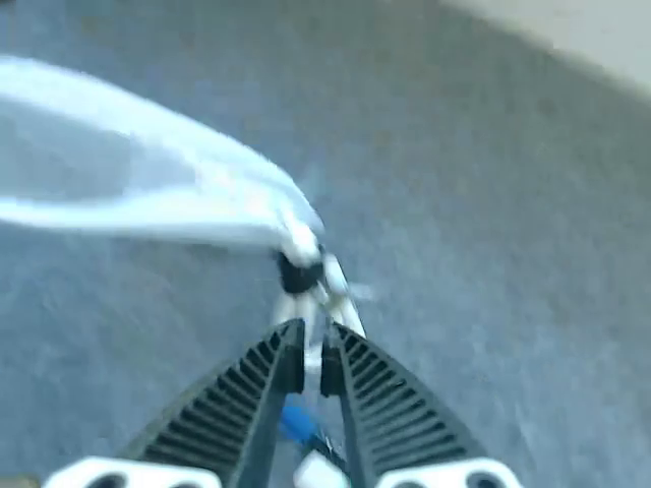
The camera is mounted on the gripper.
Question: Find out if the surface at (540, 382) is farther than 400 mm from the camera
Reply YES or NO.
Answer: NO

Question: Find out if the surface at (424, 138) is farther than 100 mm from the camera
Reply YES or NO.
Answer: YES

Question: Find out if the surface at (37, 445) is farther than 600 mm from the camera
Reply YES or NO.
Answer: NO

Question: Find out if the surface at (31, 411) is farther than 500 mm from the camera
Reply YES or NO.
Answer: NO

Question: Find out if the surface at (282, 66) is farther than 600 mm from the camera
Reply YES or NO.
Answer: NO

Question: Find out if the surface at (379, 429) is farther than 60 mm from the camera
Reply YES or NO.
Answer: YES

